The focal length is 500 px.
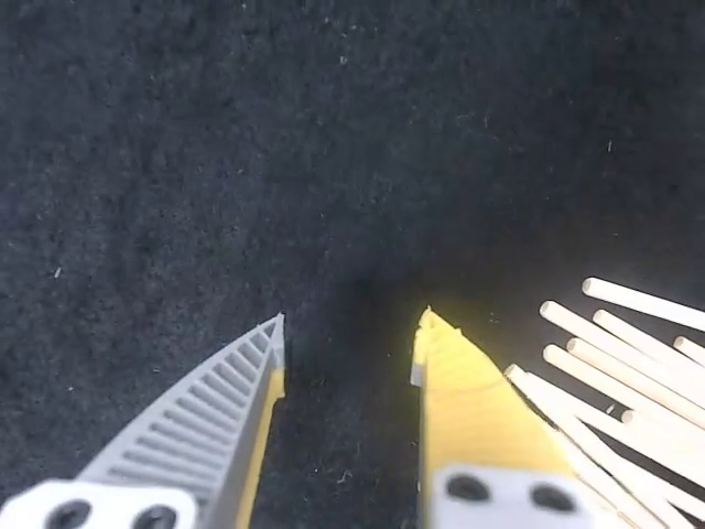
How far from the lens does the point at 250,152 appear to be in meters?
0.14

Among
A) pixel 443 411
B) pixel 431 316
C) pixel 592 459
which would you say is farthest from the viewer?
pixel 592 459

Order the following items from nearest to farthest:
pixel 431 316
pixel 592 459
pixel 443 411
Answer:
pixel 443 411 → pixel 431 316 → pixel 592 459

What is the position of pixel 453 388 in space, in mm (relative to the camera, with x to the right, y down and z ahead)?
(23, 26, 102)

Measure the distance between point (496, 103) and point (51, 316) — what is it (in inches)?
5.53

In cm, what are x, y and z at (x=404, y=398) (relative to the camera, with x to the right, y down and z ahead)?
(2.0, 4.3, 15.2)

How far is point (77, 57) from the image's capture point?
135 millimetres

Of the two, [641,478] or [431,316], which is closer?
[431,316]

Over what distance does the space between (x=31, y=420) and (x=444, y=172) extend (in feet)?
0.47

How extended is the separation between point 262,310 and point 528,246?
0.08m

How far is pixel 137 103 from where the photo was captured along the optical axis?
5.38 inches

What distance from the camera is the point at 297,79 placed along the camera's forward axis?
137 mm

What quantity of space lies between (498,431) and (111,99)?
12.5 cm

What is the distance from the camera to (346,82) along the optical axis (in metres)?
0.14

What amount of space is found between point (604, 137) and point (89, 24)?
0.14m

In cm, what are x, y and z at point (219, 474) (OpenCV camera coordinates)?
(-1.9, 3.5, 8.1)

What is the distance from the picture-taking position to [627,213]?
0.15m

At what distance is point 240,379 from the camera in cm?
10.6

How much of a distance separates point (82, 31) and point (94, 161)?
0.03 metres

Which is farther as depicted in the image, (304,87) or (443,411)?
(304,87)

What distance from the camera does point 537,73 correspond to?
0.14 meters

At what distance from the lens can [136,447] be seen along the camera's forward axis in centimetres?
8.5
